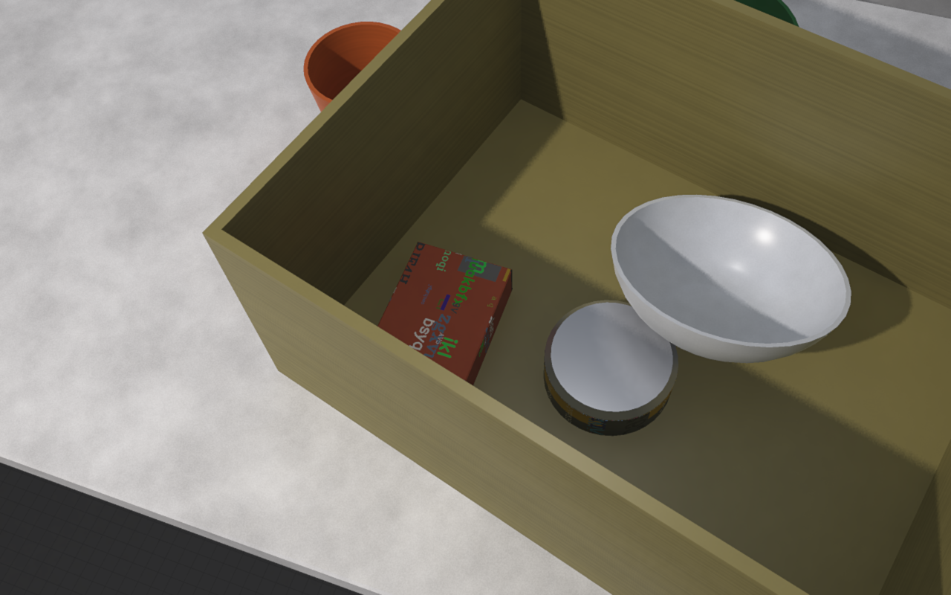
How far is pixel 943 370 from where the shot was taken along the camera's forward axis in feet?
1.940

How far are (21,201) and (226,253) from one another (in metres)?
0.323

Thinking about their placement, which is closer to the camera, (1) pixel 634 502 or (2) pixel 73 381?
(1) pixel 634 502

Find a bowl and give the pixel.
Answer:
(728,278)

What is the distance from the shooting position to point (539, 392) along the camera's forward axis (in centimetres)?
59.6

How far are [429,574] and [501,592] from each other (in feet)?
0.147

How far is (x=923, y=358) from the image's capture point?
1.957 ft

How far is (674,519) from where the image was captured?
1.258ft

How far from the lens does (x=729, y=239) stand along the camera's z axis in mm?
621

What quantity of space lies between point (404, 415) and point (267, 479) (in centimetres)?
13.0

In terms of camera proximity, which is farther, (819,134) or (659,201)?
(659,201)

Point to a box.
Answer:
(448, 308)

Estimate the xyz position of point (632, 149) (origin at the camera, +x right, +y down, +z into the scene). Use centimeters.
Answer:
(12.1, -11.3, 68.8)

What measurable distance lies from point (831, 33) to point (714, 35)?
0.251m

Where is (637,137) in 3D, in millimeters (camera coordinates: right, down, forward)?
(122, -120, 673)

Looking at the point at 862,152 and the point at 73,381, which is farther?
the point at 73,381

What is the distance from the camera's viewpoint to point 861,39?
0.744 m

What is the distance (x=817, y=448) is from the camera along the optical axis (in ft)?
1.866

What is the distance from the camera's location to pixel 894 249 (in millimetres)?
602
